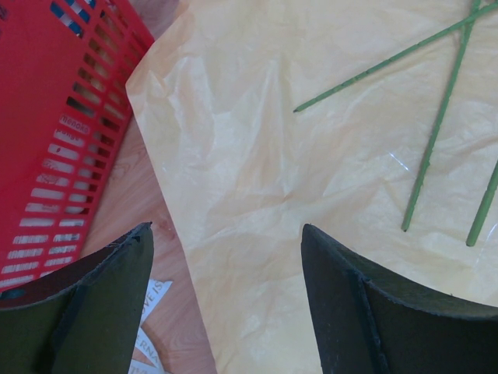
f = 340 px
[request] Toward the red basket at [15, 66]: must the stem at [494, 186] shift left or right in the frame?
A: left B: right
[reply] A
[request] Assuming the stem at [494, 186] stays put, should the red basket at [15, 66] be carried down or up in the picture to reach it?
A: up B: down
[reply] B
